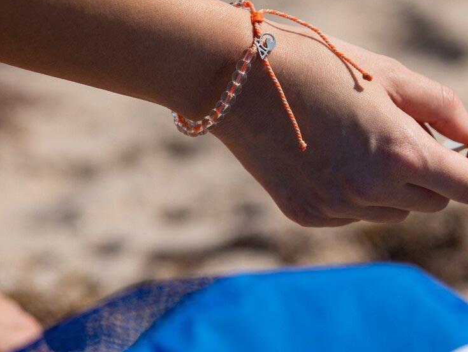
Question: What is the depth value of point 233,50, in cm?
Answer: Around 55.9 cm.

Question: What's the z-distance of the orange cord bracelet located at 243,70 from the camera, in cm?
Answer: Depth: 55.8 cm.

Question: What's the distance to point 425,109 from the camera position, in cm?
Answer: About 59.9 cm.

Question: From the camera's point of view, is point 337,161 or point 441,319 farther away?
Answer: Point 441,319, I'd say.

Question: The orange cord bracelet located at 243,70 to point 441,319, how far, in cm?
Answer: They're about 22.4 cm apart.

